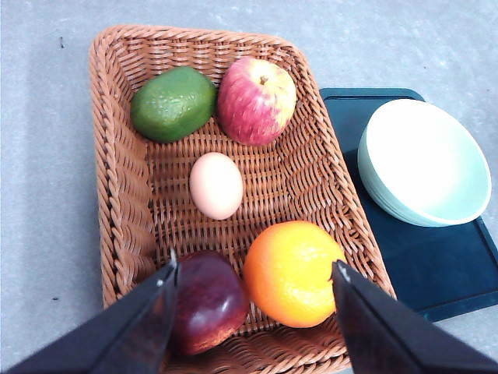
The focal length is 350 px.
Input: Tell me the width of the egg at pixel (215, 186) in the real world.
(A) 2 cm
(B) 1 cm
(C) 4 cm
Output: C
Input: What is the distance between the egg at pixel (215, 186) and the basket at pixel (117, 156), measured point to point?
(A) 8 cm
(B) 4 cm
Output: A
